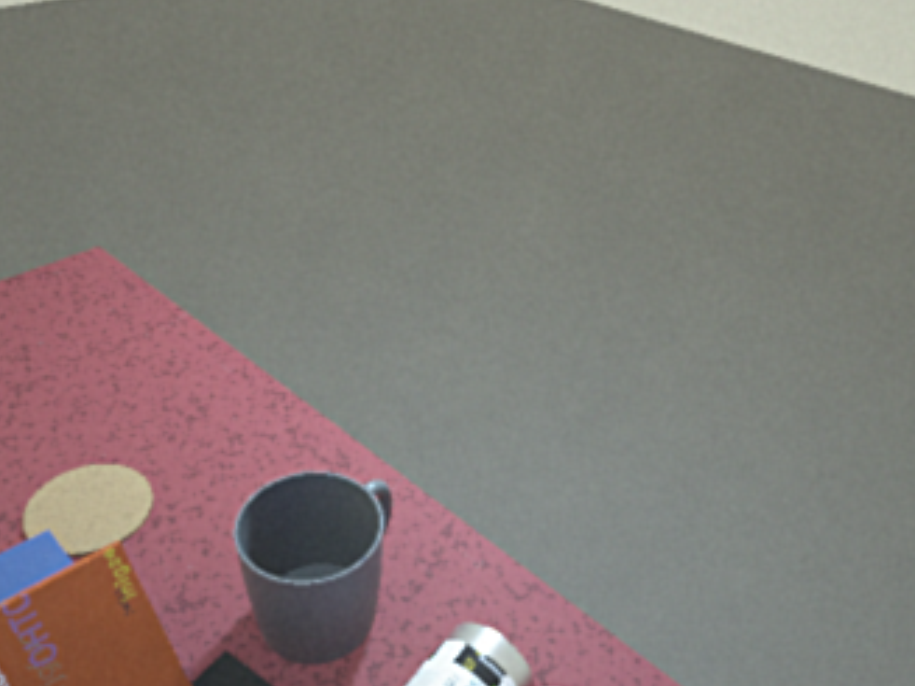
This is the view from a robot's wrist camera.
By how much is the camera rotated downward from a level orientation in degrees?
36
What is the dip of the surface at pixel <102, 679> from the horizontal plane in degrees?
57
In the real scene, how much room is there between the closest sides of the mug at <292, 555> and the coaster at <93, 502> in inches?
4.4
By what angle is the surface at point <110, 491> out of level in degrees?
0
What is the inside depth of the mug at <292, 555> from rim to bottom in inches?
3.3
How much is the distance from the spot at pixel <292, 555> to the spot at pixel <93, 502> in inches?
6.4
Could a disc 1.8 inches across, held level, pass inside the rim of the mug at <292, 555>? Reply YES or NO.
YES
